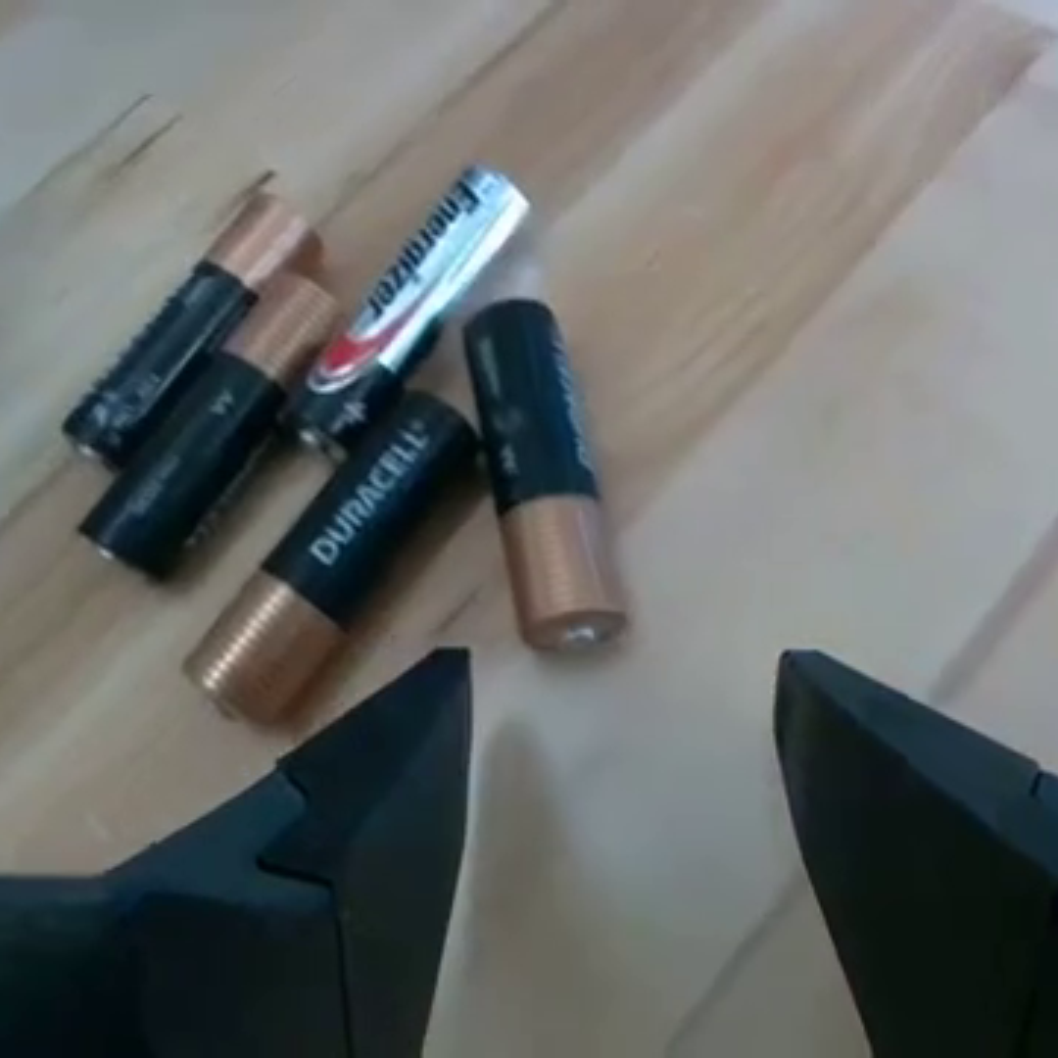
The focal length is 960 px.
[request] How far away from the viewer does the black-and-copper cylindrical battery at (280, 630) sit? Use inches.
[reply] around 4.7 in
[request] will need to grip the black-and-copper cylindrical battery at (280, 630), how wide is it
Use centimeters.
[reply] around 1.3 cm
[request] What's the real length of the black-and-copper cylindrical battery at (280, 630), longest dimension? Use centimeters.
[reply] around 4.8 cm
